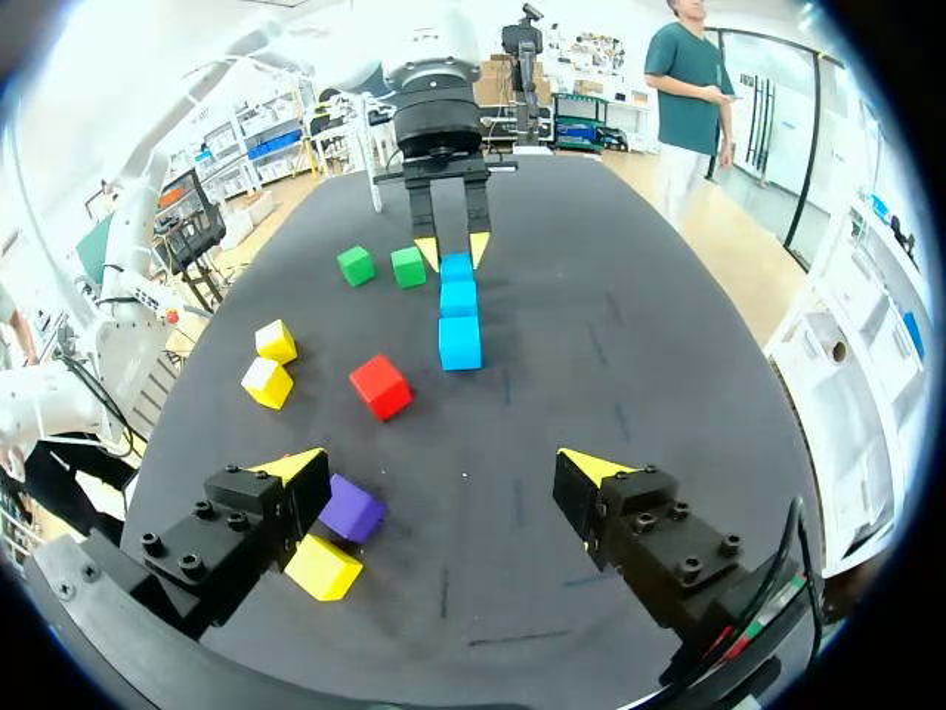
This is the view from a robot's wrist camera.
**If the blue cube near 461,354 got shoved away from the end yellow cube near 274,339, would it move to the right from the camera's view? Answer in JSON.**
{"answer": "yes"}

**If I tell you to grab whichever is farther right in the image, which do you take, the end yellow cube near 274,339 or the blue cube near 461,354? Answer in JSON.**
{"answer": "the blue cube"}

